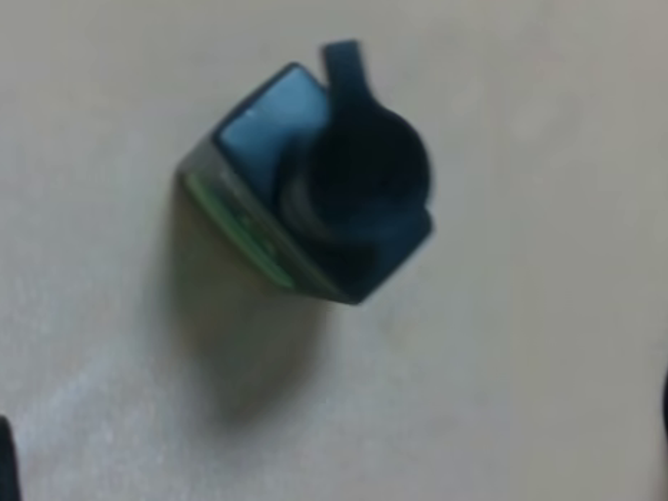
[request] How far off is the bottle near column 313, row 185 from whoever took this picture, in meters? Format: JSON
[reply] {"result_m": 0.202}
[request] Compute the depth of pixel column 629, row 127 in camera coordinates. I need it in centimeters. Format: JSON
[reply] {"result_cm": 38.0}
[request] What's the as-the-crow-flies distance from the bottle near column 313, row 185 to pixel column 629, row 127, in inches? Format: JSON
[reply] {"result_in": 8.9}
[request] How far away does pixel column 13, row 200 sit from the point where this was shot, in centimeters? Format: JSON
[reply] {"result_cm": 30.6}
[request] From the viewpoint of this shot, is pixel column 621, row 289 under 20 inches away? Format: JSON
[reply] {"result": true}
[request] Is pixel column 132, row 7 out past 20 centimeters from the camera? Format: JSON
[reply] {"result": true}
